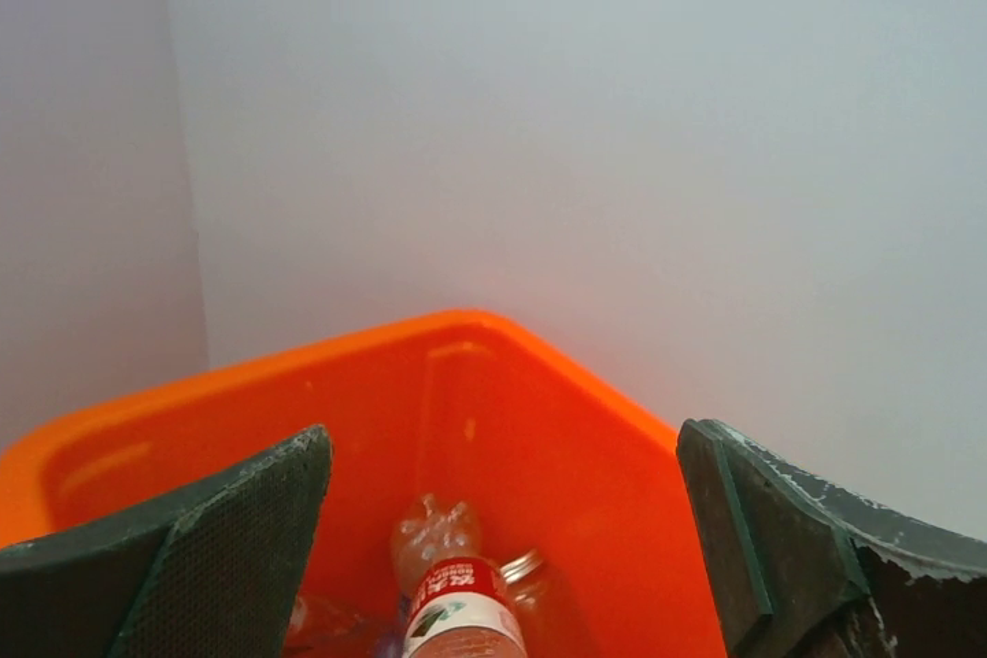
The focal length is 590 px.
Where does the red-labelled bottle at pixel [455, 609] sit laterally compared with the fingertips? 3.8 cm left
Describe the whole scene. An open orange plastic container stands in front of plain, pale walls, with a few clear bottles inside it. One bottle has a red and white label. Two dark gripper fingers reach in from the lower left and lower right.
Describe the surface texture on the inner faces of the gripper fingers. Fine, grid-like texture
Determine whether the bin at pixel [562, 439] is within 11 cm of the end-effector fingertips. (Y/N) N
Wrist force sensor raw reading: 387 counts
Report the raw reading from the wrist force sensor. The wrist force sensor reads 387 counts.
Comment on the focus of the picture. Slightly soft and grainy
